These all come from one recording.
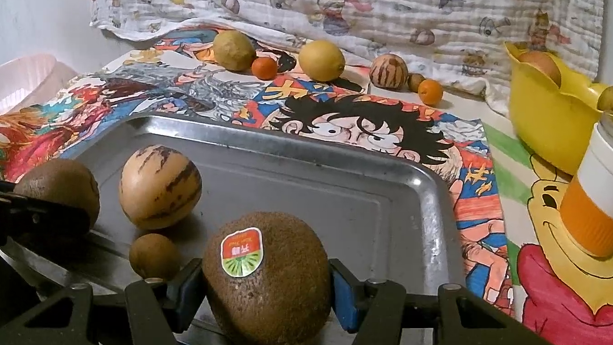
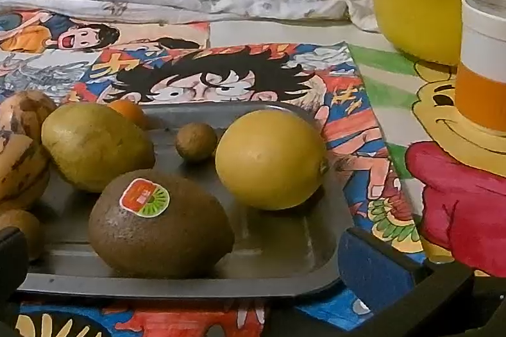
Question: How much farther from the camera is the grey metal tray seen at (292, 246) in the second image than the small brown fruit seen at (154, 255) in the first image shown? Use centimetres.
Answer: 6.3 cm

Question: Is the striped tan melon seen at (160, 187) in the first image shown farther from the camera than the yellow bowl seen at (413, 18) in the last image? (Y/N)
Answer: N

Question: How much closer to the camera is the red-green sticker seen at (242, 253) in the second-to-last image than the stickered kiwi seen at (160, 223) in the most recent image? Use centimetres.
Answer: 8.1 cm

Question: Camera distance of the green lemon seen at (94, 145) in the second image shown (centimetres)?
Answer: About 27.3 cm

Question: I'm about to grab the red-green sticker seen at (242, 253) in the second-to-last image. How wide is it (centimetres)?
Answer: About 1.6 cm

